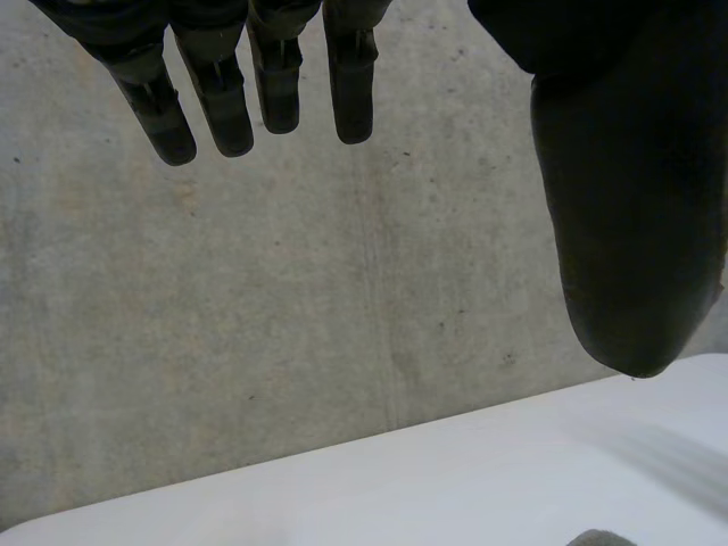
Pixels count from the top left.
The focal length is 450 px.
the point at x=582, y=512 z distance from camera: 45.2 cm
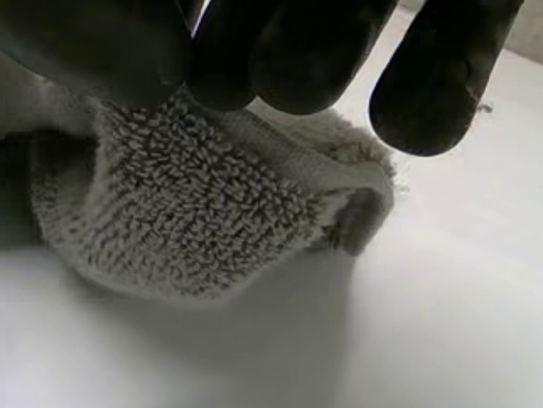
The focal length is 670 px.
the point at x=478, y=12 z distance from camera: 11.7 cm
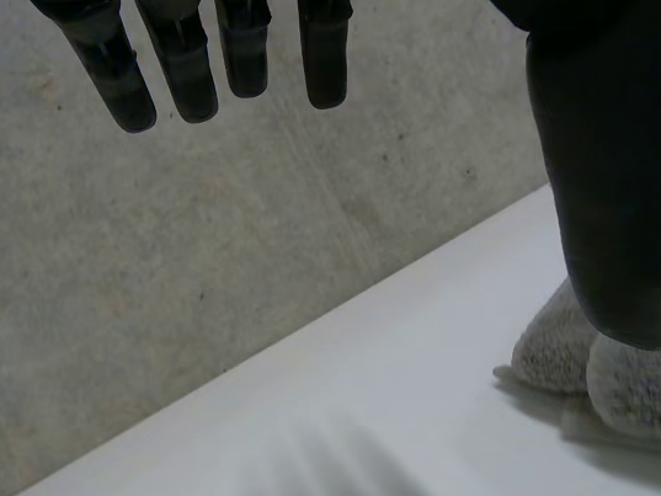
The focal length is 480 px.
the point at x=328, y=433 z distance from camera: 36.1 cm
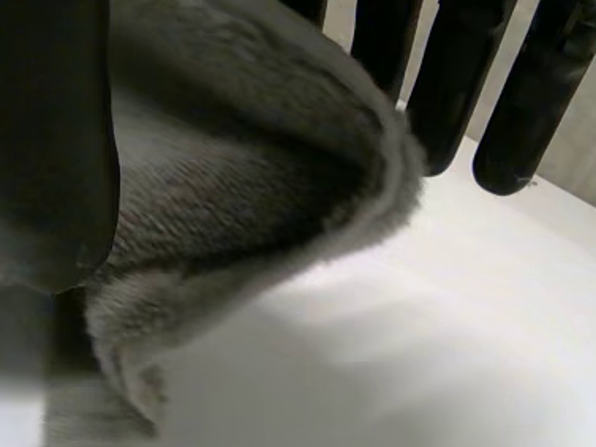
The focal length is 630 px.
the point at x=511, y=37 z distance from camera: 62.8 cm
